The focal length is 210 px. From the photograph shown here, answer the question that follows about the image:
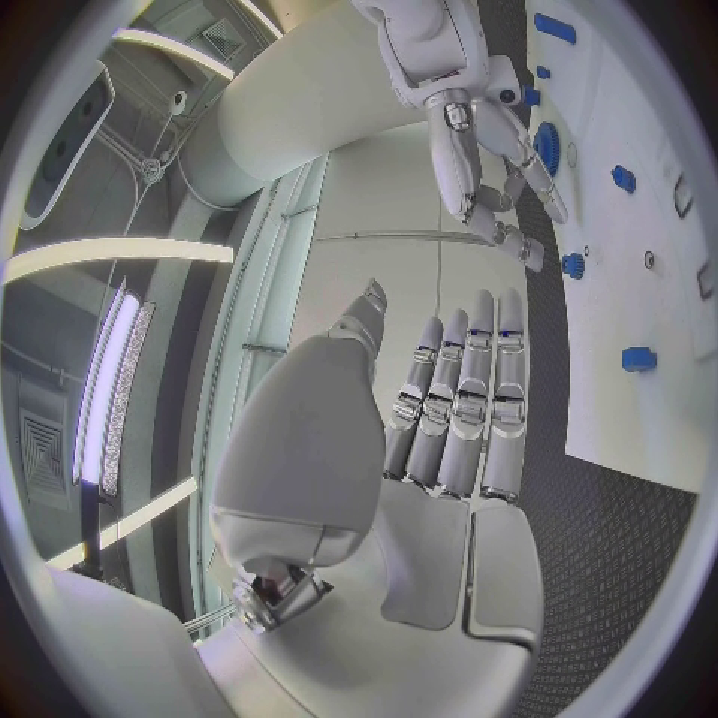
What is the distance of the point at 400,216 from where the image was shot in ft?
3.245

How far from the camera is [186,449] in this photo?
4.540ft

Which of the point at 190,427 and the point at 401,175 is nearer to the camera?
the point at 401,175

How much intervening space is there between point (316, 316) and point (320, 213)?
592 mm

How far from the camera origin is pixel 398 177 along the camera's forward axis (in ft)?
3.348

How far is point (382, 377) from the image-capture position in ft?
3.006

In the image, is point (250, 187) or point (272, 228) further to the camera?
point (272, 228)

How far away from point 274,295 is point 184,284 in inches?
37.81

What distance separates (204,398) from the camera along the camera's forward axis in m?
1.401

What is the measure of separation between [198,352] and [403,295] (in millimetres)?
1755

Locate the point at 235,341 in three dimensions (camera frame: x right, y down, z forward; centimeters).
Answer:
(-114.9, -14.6, 163.4)

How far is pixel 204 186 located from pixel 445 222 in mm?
1996

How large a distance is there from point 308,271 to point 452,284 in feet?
2.655

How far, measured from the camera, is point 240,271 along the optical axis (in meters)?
1.550

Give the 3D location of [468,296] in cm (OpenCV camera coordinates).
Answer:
(47.7, -23.3, 82.4)

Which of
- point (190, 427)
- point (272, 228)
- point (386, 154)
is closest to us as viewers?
point (386, 154)

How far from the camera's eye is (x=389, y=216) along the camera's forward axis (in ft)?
3.321

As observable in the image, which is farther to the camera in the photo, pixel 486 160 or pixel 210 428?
pixel 210 428

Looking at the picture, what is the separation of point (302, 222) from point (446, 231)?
1.355 metres

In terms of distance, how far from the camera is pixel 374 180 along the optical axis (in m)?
1.078

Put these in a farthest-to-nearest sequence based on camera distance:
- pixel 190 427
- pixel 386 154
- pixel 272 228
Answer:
pixel 272 228 → pixel 190 427 → pixel 386 154

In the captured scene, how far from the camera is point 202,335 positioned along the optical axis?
147.7 centimetres

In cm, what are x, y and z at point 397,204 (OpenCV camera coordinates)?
(19.3, -70.7, 100.3)
